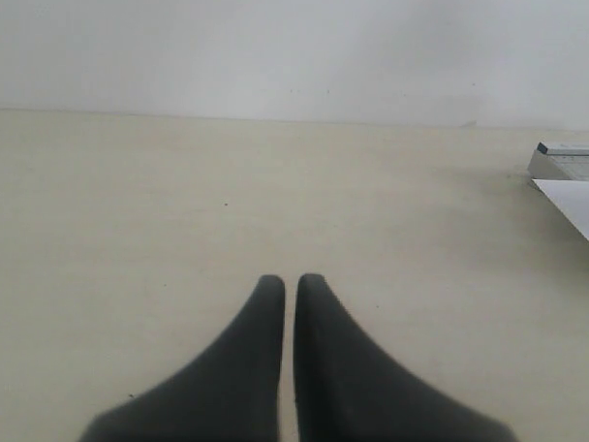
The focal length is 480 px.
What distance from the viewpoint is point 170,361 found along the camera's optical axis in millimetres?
335

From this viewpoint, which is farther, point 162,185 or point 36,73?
point 36,73

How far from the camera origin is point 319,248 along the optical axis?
45.0cm

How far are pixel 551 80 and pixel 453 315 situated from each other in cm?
47.7

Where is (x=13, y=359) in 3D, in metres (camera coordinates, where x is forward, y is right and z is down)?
(0.328, -0.189, 0.092)

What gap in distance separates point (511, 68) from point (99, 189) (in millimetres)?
571

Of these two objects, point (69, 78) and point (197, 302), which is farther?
point (69, 78)

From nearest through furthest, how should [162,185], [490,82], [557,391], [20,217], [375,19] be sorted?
[557,391], [20,217], [162,185], [375,19], [490,82]

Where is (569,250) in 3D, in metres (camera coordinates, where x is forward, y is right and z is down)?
(0.478, 0.272, 0.029)

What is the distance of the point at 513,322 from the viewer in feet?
1.279

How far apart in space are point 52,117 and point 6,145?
0.290ft

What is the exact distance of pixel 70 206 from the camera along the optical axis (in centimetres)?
47.8

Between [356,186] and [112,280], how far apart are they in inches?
11.17

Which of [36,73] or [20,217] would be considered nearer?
[20,217]

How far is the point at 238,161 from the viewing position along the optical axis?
582 millimetres

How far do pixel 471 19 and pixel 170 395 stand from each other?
0.678 metres

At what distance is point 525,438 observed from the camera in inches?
12.09

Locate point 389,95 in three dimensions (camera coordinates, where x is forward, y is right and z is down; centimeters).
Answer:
(68.1, 13.8, -18.1)

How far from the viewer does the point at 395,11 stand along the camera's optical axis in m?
0.612

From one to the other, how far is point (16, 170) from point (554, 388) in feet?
1.798

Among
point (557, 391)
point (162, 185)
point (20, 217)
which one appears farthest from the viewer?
point (162, 185)

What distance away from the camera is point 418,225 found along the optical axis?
494 mm

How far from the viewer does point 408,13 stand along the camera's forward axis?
615 mm
